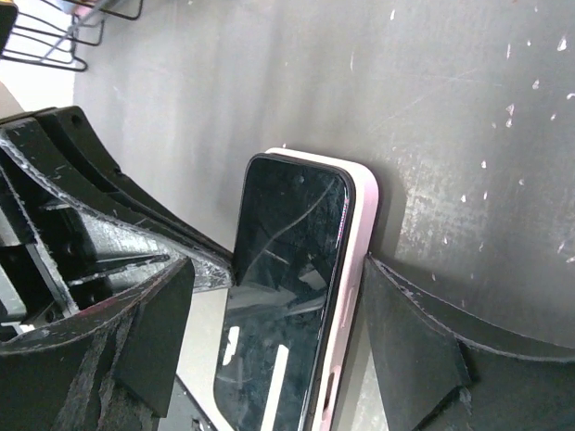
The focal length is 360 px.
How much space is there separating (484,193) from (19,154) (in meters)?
0.175

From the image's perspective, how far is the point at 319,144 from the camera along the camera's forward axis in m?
0.175

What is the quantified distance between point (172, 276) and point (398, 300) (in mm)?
71

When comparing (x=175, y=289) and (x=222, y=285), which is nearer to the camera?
(x=175, y=289)

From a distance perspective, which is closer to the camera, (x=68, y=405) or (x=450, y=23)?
(x=68, y=405)

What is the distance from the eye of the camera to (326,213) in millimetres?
145

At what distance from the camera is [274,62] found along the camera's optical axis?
0.201 meters

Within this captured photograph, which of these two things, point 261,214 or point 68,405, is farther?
point 261,214

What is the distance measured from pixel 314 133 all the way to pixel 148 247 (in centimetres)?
9.8

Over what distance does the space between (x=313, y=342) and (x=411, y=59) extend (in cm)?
11.9

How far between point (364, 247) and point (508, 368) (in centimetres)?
9.4

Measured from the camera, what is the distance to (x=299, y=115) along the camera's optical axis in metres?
0.185

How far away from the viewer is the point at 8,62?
1.831 ft

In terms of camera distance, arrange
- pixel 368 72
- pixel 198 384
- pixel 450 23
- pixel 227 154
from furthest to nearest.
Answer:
pixel 198 384 → pixel 227 154 → pixel 368 72 → pixel 450 23

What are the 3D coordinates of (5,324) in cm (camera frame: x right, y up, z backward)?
(-12.9, -5.0, -16.3)

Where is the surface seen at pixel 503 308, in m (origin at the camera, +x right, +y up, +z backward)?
(0.068, -0.029, -0.114)

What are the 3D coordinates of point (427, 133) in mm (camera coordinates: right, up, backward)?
(52, 30, -134)

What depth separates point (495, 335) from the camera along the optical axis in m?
0.075

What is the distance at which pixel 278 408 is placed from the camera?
16.6 cm

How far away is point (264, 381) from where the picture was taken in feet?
0.570

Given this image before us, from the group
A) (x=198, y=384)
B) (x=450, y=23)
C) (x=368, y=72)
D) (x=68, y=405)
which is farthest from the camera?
(x=198, y=384)

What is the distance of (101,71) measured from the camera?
460mm
